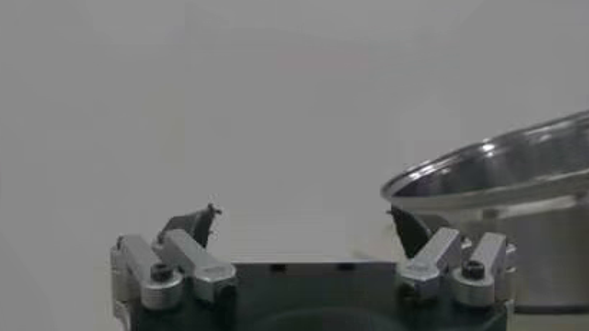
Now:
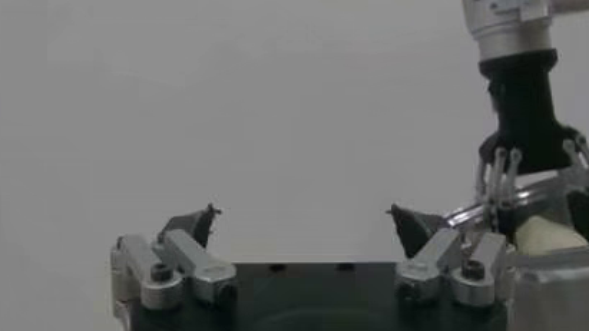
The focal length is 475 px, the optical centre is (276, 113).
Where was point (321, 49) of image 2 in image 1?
[290, 5]
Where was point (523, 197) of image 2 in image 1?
[489, 149]
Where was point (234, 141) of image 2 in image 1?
[202, 98]
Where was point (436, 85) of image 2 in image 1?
[405, 43]
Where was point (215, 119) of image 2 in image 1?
[182, 77]
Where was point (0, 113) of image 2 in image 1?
out of view
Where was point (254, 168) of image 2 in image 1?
[223, 126]
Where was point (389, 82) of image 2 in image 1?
[358, 39]
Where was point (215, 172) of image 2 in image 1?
[183, 130]
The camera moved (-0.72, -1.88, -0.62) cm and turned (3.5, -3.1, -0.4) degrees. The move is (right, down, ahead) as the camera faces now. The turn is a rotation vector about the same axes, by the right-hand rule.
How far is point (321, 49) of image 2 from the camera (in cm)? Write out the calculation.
In image 1: (290, 5)
Lens distortion: small
With the camera's turn undone = (290, 5) rotated by (-3.5, 3.1, 0.4) degrees = (316, 35)
Shift in y = 35 - 49 = -14 px
Pixels from centre = 35 - 113 = -78 px
Depth = (focal length * move down - pixels from centre * move ahead) / shift = (475 * (-1.88) - (-78) * (-0.62)) / (-14) = (-893 - 48.36) / (-14) = -941.36 / (-14) = 67.2 cm
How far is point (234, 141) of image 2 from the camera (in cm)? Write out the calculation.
In image 1: (202, 98)
Lens distortion: small
With the camera's turn undone = (202, 98) rotated by (-3.5, 3.1, 0.4) degrees = (228, 127)
Shift in y = 127 - 141 = -14 px
Pixels from centre = 127 - 113 = 14 px
Depth = (focal length * move down - pixels from centre * move ahead) / shift = (475 * (-1.88) - 14 * (-0.62)) / (-14) = (-893 - (-8.68)) / (-14) = -884.32 / (-14) = 63.2 cm
